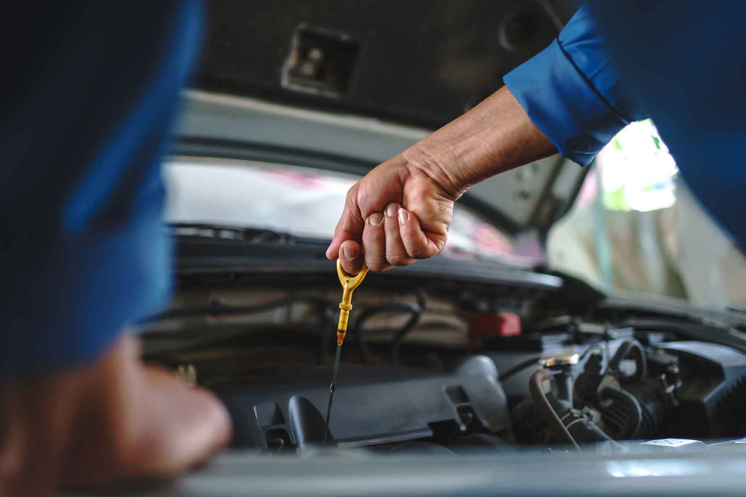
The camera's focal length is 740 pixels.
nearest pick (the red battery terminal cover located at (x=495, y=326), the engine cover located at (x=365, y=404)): The engine cover.
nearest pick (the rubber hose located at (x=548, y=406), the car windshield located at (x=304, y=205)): The rubber hose.
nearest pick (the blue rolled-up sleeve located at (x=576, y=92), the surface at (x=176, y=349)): The blue rolled-up sleeve located at (x=576, y=92).
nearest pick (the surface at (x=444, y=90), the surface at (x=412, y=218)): The surface at (x=412, y=218).
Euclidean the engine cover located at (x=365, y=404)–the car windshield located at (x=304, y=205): 758 millimeters.
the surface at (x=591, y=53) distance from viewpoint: 873 millimeters.
